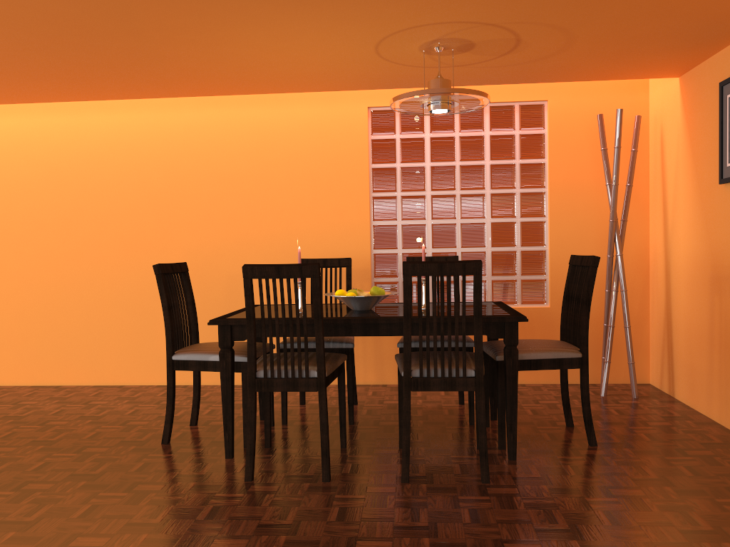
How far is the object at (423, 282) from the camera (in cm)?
281.0
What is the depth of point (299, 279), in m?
2.747
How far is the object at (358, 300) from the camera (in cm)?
283.5
